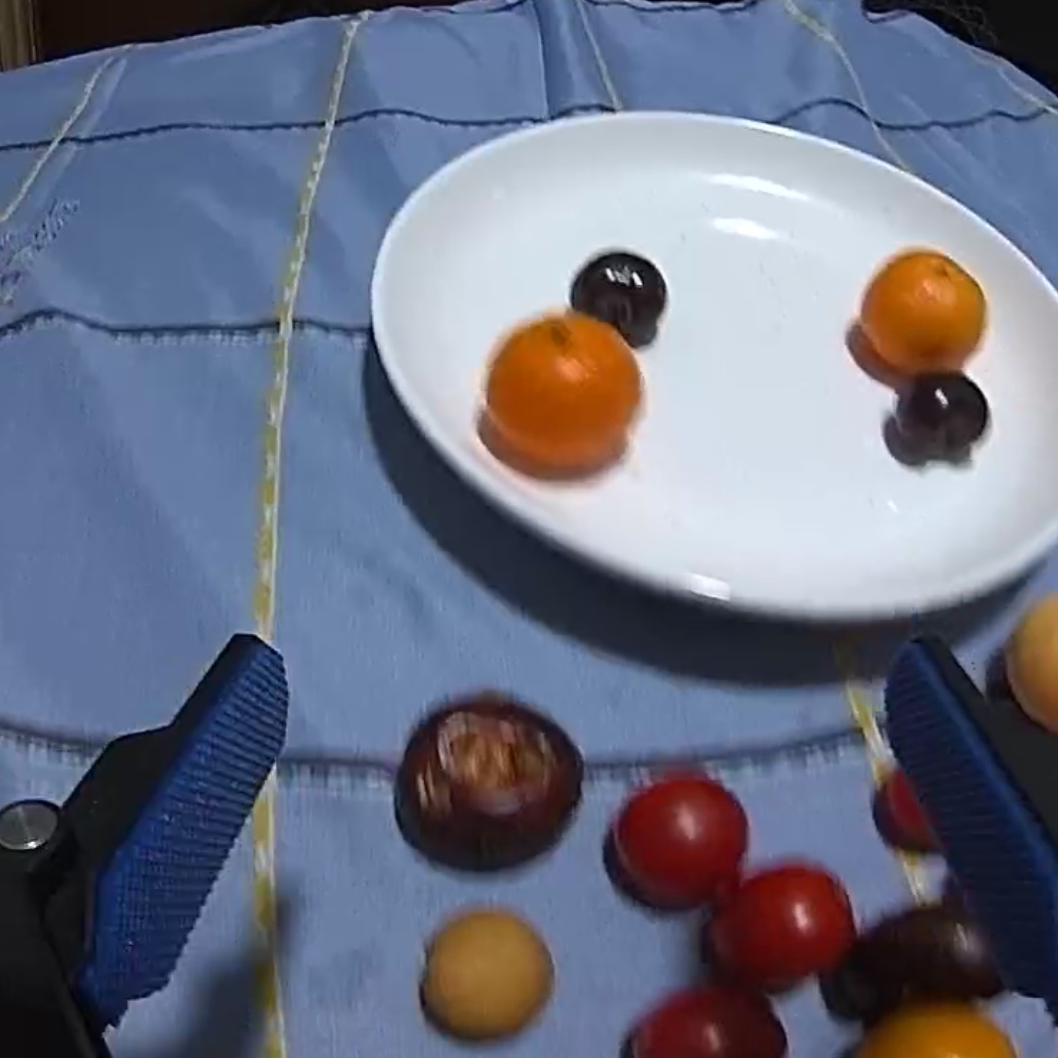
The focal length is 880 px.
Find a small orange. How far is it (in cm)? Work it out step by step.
Pixel: (561, 382)
Opposite edges: (559, 475), (567, 313)
Span in the image = √((567 − 559)² + (475 − 313)²) = 162 px
Physical span ≈ 4.7 cm
Distance from the camera = focal length × physical span ÷ span in the image = 880 × 4.7 ÷ 162 = 25.5 cm
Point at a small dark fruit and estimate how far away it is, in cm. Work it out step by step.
Pixel: (616, 285)
Opposite edges: (582, 267), (660, 316)
Span in the image = √((660 − 582)² + (316 − 267)²) = 92 px
Physical span ≈ 3.1 cm
Distance from the camera = focal length × physical span ÷ span in the image = 880 × 3.1 ÷ 92 = 29.7 cm
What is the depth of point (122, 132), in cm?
40.9
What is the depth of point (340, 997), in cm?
16.1
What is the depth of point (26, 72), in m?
0.462
